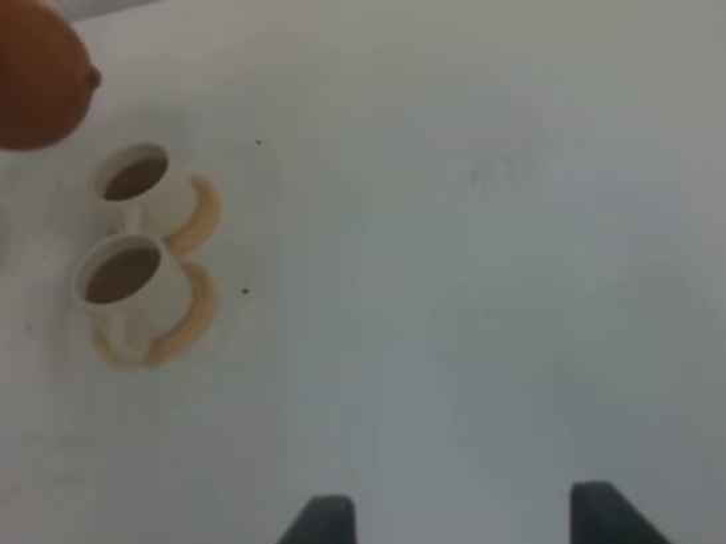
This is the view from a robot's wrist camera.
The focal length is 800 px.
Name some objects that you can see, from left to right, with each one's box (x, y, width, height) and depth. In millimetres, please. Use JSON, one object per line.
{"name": "white coffee cup", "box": [72, 234, 121, 128], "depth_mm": 457}
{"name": "white coffee cup", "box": [89, 142, 109, 95], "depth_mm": 498}
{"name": "round wooden coaster", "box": [93, 262, 126, 105], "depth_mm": 490}
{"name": "round wooden coaster", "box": [165, 176, 57, 82], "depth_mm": 537}

